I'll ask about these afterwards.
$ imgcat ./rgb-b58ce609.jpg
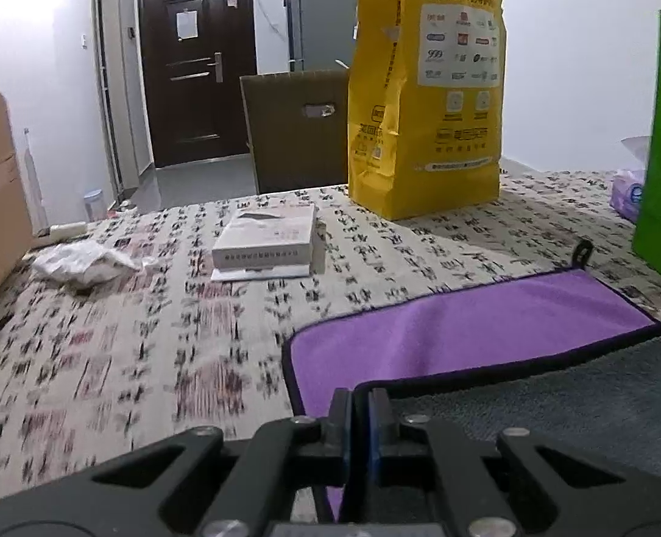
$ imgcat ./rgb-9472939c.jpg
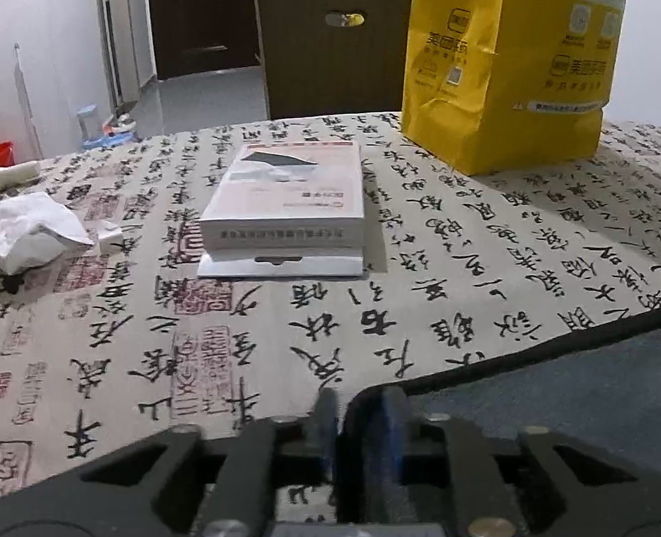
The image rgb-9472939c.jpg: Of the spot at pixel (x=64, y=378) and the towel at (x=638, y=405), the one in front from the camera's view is the towel at (x=638, y=405).
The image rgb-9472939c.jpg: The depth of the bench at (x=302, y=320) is 8.6 in.
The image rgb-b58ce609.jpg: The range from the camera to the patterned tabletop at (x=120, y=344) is 12.9 in.
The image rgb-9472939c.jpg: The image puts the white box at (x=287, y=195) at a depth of 10.8 in.
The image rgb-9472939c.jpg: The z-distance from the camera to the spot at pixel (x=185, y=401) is 7.1 in.
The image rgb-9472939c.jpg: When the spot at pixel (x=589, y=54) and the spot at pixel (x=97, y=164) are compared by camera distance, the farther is the spot at pixel (x=97, y=164).
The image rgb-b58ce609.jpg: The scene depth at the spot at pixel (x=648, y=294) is 13.4 in.
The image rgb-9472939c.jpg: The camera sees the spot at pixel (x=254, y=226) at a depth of 10.1 in.
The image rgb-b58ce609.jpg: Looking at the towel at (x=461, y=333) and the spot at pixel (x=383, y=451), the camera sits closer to the spot at pixel (x=383, y=451).
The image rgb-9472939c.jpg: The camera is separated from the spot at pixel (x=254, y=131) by 17.6 in.
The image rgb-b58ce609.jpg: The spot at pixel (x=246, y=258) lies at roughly 16.9 in from the camera.
